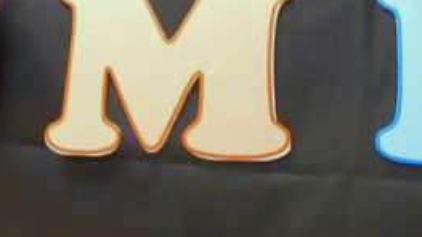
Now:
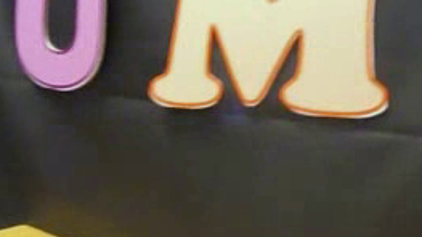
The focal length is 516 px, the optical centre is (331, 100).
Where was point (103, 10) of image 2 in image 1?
out of view
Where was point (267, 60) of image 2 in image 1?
[166, 103]
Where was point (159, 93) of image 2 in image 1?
[55, 140]
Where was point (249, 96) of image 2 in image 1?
[149, 142]
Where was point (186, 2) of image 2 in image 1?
[79, 42]
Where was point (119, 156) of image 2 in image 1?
[16, 203]
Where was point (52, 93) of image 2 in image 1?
out of view
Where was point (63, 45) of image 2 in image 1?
out of view
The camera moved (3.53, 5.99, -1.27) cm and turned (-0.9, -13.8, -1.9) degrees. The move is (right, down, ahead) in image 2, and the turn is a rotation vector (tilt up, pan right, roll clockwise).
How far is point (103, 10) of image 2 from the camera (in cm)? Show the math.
Match in image 1: out of view, so can't triangulate
Depth ~ 84.9 cm
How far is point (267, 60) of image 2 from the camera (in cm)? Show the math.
Match in image 1: (166, 103)
Lens distortion: too large to triangulate
Depth ~ 81.2 cm
